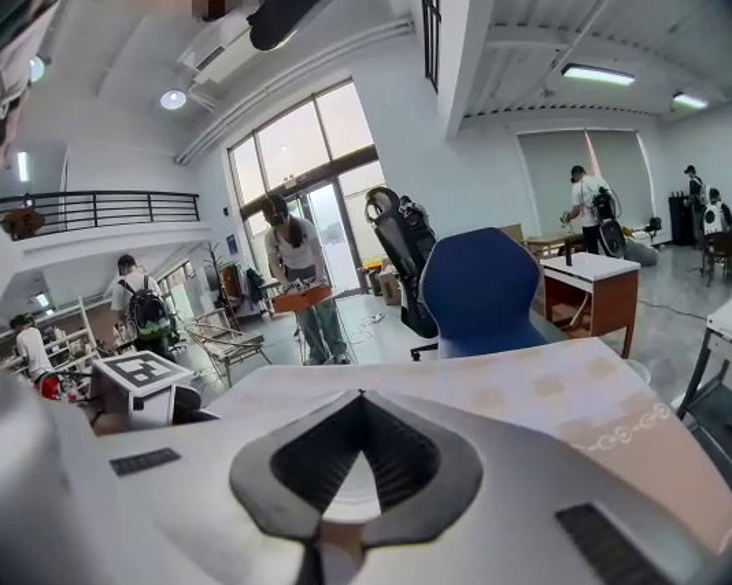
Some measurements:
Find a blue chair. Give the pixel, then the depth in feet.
(483,292), 2.3 ft

